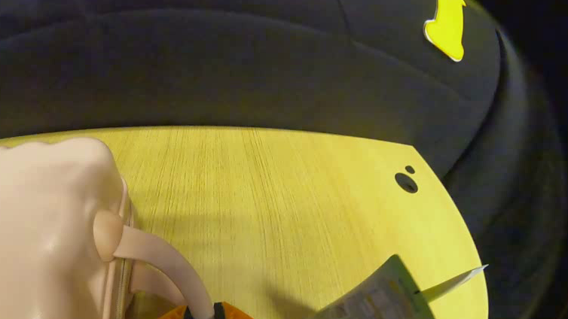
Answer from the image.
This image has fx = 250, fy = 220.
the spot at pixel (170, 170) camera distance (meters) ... 0.32
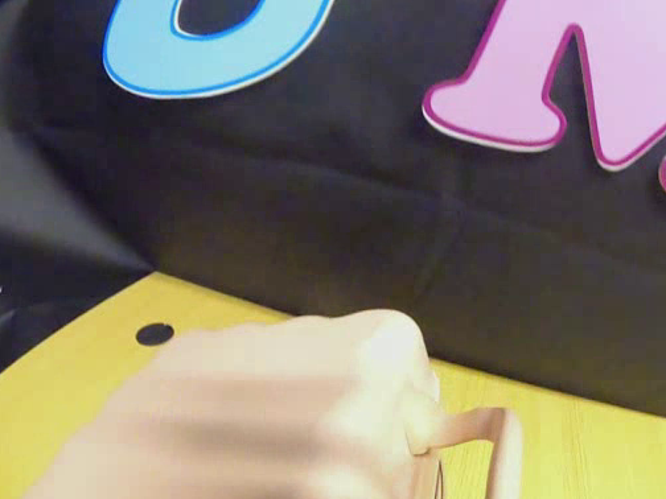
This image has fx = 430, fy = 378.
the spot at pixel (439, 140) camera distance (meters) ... 0.35
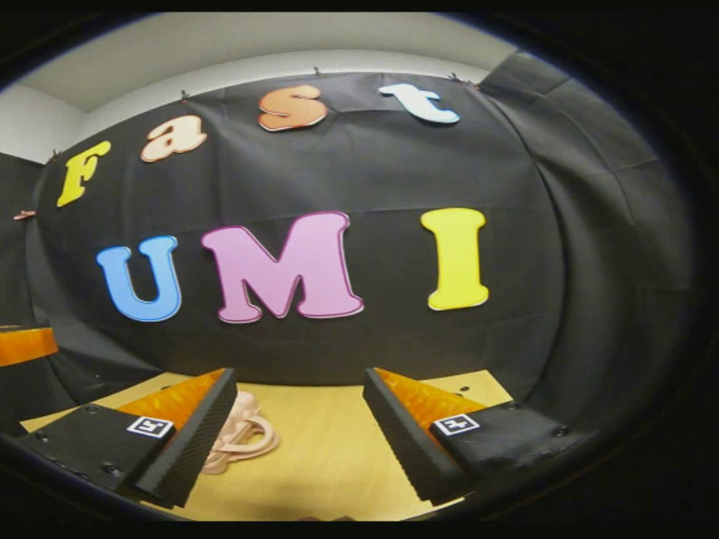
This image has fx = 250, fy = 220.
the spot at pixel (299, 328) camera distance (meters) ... 0.59
